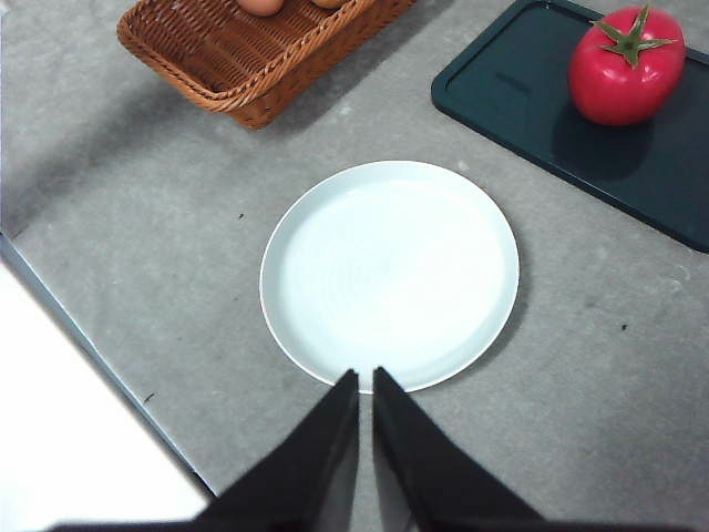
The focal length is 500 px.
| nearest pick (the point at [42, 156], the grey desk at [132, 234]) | the grey desk at [132, 234] |
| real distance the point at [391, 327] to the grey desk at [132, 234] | 0.245 m |
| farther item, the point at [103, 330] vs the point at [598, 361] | the point at [103, 330] |
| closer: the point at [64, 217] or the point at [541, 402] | the point at [541, 402] |
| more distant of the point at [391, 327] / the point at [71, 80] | the point at [71, 80] |
